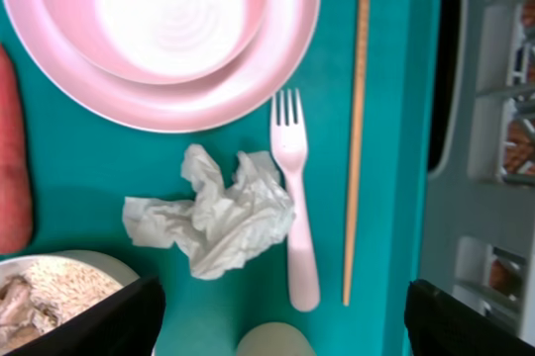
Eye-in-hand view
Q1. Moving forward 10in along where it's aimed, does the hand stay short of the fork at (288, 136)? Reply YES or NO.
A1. NO

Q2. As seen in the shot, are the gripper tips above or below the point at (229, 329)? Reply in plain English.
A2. The gripper tips appear above the point at (229, 329) in the shot.

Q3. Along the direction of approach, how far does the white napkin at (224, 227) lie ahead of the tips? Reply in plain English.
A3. 3.4in or so.

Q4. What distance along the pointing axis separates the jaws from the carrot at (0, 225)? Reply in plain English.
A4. 3.3in more.

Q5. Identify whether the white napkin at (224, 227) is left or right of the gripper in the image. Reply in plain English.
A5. Left, judging by the image.

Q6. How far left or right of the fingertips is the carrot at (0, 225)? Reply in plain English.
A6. About 6.6in left.

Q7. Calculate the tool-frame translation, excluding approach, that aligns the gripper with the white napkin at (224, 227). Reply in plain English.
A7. It's 1.4in left and 1.5in down in the gripper's frame.

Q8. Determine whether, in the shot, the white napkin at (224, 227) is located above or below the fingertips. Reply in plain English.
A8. In the shot, the white napkin at (224, 227) is above the fingertips.

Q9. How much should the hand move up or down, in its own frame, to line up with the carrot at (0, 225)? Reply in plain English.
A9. The gripper's vertical error to the carrot at (0, 225), expressed in its own frame, is 1.4in down.

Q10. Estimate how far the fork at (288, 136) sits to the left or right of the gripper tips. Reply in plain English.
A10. Just about 0.1in right.

